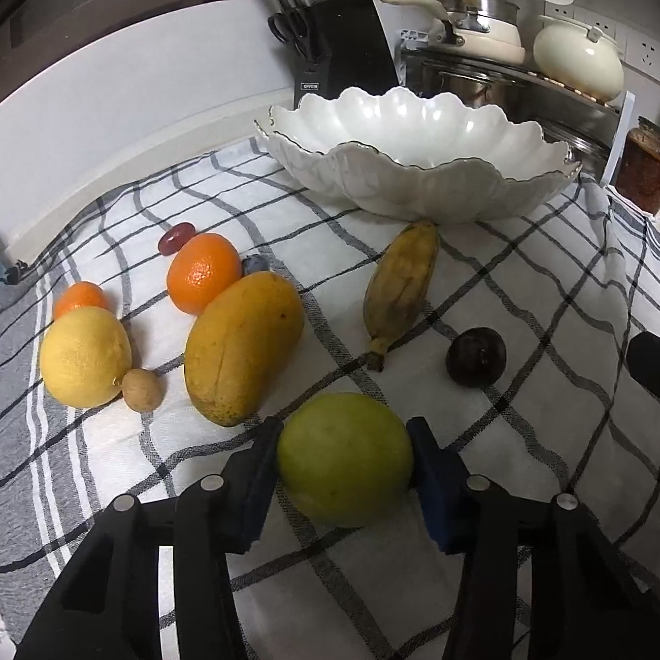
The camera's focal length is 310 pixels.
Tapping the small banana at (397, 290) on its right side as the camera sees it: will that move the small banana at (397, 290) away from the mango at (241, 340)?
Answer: no
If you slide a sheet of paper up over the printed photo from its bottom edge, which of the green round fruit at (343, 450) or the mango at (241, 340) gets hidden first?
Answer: the green round fruit
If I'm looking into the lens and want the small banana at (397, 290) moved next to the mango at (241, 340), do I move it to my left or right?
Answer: right
